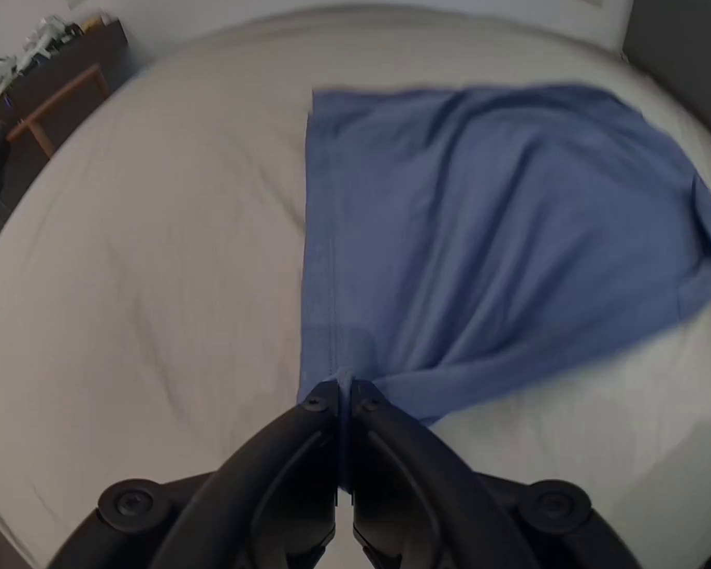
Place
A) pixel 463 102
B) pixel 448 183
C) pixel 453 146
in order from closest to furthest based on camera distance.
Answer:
1. pixel 448 183
2. pixel 453 146
3. pixel 463 102

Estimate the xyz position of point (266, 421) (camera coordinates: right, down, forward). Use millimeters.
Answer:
(-51, 82, 159)

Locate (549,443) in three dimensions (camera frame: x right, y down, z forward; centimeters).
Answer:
(12.0, 10.2, 14.2)

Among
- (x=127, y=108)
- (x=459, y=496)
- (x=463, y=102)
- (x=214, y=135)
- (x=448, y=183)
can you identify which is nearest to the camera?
(x=459, y=496)

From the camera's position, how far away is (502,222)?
0.678 feet

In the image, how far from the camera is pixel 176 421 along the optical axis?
0.157 m

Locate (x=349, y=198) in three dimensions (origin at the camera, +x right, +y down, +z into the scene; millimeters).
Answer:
(-5, -69, 231)

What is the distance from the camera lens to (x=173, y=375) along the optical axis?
0.173 m

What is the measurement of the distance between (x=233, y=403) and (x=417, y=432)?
0.431 ft

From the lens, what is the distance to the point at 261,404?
0.163 m

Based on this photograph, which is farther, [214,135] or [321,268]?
[214,135]

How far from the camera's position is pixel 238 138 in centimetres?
30.8

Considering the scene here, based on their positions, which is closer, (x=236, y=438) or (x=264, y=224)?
(x=236, y=438)

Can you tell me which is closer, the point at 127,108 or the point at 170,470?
the point at 170,470

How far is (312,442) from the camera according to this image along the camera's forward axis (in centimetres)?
7.5

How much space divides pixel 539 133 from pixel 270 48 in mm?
619

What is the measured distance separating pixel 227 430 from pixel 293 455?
11.6 cm

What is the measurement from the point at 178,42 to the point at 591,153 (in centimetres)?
144.5

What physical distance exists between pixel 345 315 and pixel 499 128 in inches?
10.10

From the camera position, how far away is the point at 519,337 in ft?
0.559

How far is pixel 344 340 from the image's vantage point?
175 millimetres

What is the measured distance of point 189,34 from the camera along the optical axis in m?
0.775
